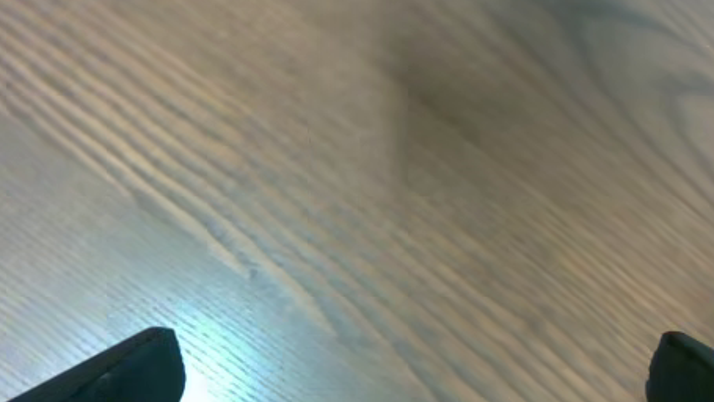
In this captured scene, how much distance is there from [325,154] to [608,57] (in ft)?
0.638

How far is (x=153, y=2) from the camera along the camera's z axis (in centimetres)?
30.8

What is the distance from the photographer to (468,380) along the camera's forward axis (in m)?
0.301

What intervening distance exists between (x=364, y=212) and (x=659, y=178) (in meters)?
0.193

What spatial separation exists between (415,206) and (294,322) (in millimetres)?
97

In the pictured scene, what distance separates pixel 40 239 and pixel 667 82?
1.289ft

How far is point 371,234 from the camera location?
0.304 meters

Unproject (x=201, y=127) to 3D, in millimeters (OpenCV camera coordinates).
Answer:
(-89, -43, 305)

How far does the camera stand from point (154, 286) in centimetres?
30.0

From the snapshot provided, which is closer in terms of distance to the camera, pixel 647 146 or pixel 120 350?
pixel 120 350

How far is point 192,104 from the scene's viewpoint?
1.002 feet

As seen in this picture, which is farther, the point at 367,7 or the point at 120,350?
the point at 367,7

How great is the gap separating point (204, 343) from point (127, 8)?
0.198m

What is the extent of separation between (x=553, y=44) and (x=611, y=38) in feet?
0.136

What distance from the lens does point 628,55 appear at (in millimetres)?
315

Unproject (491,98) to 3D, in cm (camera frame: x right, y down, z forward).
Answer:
(8.5, -6.5, 31.1)

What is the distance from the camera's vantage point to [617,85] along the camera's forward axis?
0.314 meters

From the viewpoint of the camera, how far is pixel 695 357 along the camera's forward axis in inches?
3.04

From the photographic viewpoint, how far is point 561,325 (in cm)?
30.4

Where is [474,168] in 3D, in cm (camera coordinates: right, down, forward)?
(7.3, -2.0, 30.8)
